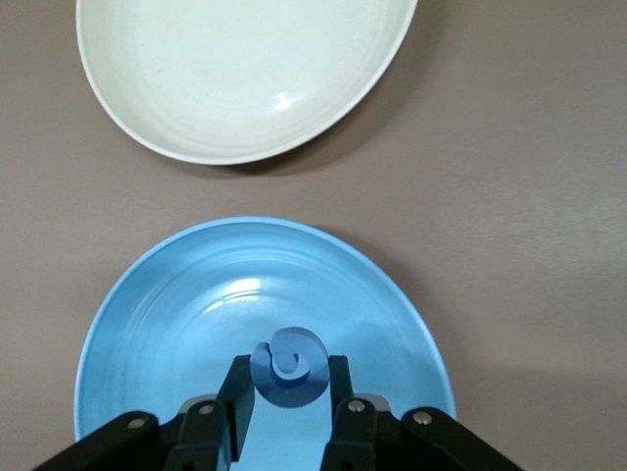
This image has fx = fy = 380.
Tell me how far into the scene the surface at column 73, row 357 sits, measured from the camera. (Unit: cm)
24.2 cm

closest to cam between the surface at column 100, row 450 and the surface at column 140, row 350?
the surface at column 100, row 450

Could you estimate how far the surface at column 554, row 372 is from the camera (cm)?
18.0 cm

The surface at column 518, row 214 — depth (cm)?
18.8 cm

